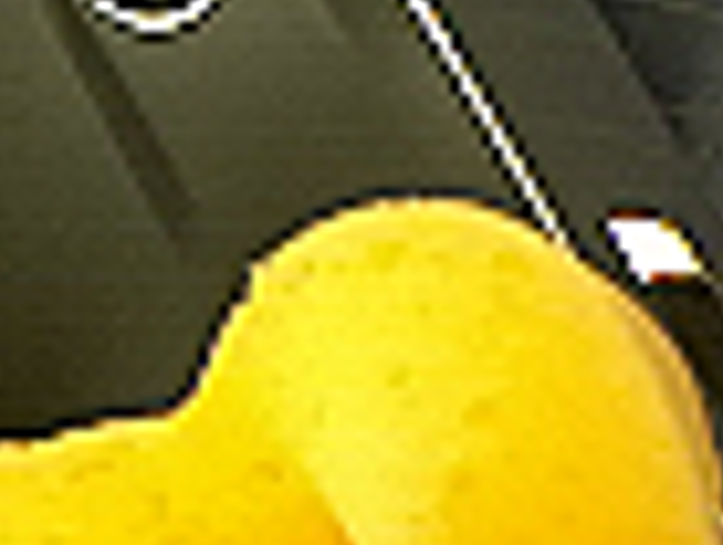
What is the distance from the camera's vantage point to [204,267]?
27.1cm

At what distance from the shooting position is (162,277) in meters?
0.28

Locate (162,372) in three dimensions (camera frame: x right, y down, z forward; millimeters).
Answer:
(-63, 31, 287)

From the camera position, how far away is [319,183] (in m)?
0.25

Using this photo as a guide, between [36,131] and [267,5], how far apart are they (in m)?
0.09

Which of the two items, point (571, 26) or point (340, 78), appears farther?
point (571, 26)

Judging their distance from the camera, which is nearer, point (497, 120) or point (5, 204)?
point (497, 120)

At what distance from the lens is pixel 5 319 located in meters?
0.31

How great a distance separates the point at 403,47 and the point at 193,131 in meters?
0.07

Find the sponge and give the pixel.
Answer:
[319,466]

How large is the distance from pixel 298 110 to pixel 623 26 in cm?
28.3

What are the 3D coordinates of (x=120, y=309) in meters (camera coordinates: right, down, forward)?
(-0.076, 0.011, 0.287)

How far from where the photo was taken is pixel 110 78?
266 millimetres

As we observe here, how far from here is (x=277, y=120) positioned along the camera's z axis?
250 mm

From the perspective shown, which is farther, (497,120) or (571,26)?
(571,26)

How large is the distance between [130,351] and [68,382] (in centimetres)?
3.0

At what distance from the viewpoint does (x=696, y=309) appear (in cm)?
26.9

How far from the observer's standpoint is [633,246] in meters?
0.26
